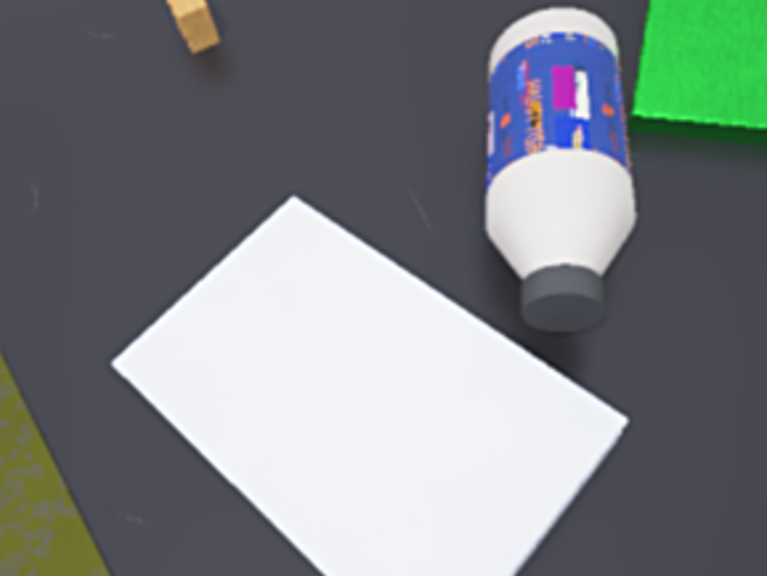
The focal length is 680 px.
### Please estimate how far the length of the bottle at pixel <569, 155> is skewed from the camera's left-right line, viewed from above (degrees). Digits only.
85

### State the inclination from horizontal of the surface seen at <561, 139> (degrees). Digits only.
3

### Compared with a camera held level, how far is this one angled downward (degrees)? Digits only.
58

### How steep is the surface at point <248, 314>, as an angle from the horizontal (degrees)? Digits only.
0

